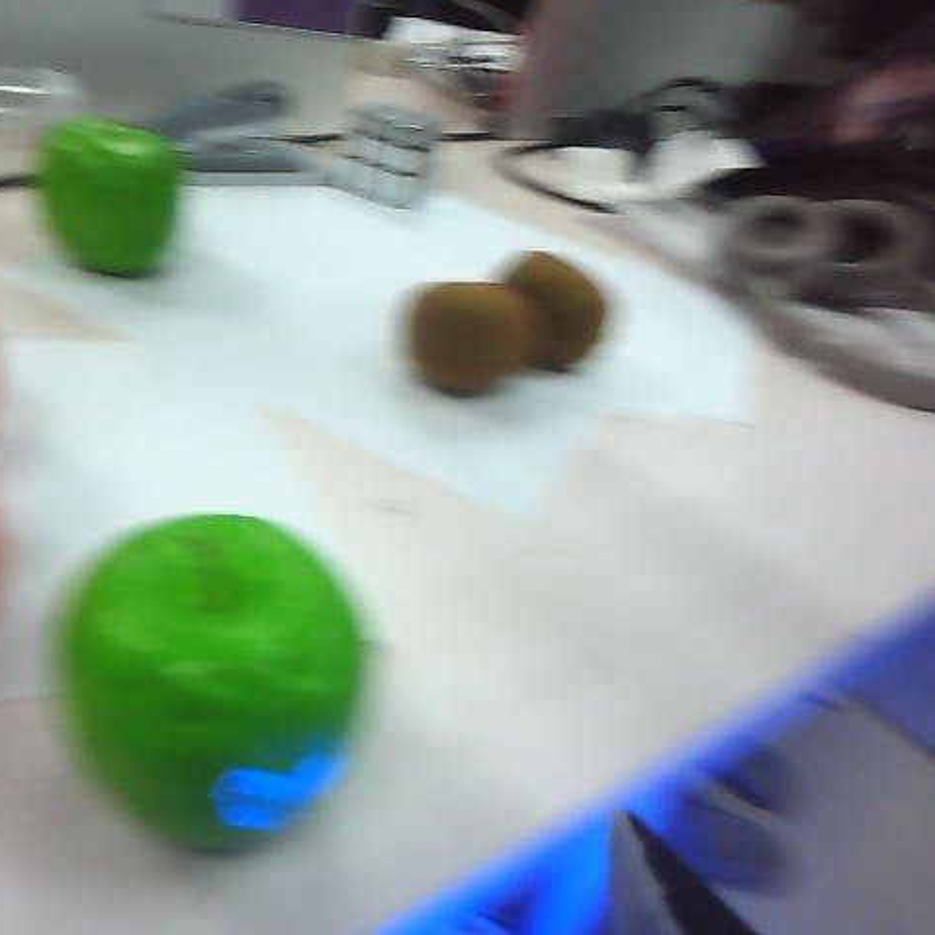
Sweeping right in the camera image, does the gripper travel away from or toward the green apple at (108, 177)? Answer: away from
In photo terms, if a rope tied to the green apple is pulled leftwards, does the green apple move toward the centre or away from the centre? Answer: away from the centre
